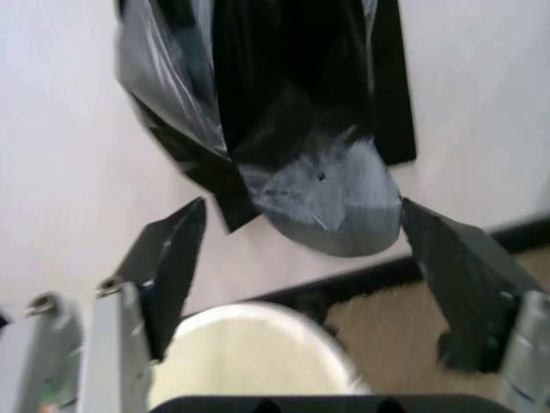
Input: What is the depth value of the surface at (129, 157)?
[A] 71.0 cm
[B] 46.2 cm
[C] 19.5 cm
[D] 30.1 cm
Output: B
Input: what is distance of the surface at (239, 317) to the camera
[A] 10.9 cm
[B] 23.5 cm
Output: B
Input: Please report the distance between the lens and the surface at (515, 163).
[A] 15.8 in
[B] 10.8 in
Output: A
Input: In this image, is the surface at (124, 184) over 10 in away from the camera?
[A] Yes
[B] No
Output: A
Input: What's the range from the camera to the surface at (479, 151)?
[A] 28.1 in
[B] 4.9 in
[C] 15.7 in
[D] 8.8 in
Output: C
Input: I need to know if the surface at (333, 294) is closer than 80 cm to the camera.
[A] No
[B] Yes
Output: B
